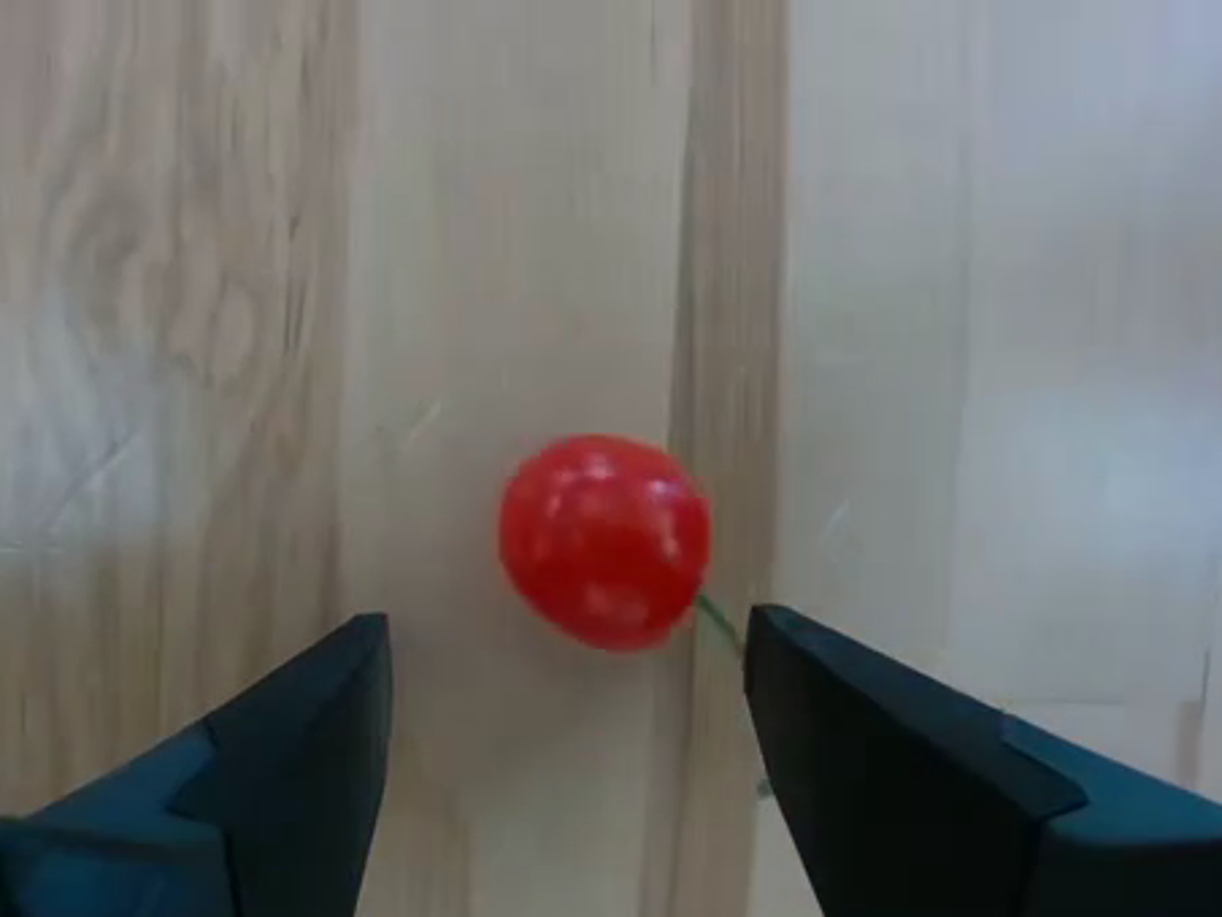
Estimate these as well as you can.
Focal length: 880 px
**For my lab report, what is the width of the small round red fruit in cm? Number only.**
2.7

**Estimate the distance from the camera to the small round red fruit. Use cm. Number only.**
10.6

